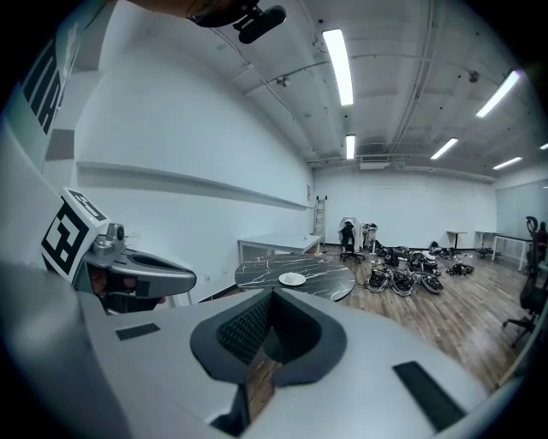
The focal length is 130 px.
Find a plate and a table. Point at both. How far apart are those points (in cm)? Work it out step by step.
Plate: at (293, 279), depth ≈ 71.7 cm
Table: at (322, 277), depth ≈ 73.5 cm
Gap in the image plane ≈ 18.5 cm
Depth gap = 73.5 − 71.7 = 1.8 cm
Total distance = √(gap in the image plane² + depth gap²) = √(18.5² + 1.8²) = 18.6 cm
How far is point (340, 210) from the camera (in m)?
4.575
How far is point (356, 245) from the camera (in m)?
2.589
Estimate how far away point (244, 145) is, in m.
1.704
